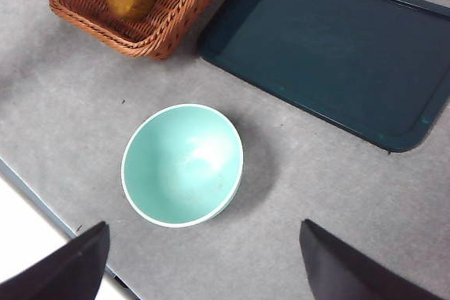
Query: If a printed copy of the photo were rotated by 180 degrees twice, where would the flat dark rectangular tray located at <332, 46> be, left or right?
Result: right
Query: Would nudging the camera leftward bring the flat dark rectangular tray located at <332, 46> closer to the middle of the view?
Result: no
